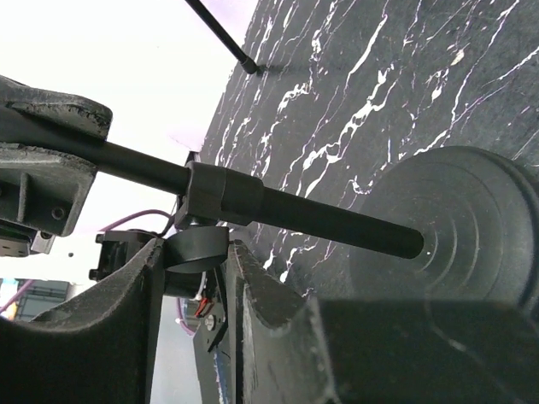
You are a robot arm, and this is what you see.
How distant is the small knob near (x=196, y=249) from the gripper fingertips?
0.014 metres.
